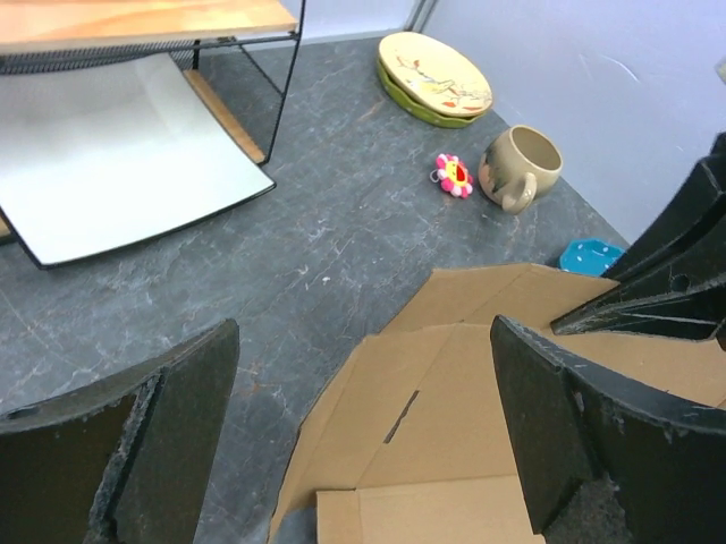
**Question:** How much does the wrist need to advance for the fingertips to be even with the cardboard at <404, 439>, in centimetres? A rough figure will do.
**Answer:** The approach depth from the fingertips to the cardboard at <404, 439> is about 3 centimetres.

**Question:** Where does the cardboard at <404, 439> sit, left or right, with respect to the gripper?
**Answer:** In the photo, the cardboard at <404, 439> is found to the right of the gripper.

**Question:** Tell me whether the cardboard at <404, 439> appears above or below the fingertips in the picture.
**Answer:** In the picture, the cardboard at <404, 439> is below the fingertips.

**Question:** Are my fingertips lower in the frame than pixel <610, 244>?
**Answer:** Yes.

